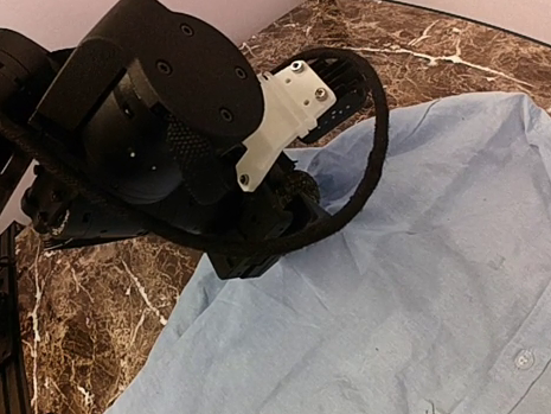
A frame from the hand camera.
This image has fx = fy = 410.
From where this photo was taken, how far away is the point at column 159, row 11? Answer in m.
0.132
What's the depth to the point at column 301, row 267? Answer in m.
0.313
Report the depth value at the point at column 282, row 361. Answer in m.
0.277
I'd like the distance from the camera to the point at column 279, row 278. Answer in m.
0.311
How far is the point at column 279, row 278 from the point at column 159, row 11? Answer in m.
0.224
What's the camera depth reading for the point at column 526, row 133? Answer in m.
0.303
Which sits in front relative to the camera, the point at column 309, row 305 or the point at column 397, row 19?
point at column 309, row 305
